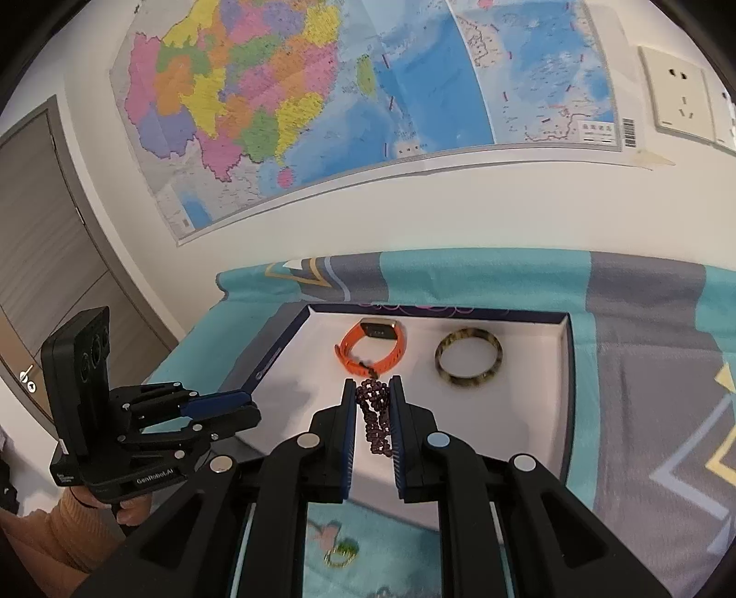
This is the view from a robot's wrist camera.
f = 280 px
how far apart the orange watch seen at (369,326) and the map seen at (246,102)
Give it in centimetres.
35.0
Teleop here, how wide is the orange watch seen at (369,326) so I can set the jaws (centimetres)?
6.7
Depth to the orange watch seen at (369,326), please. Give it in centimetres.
29.5
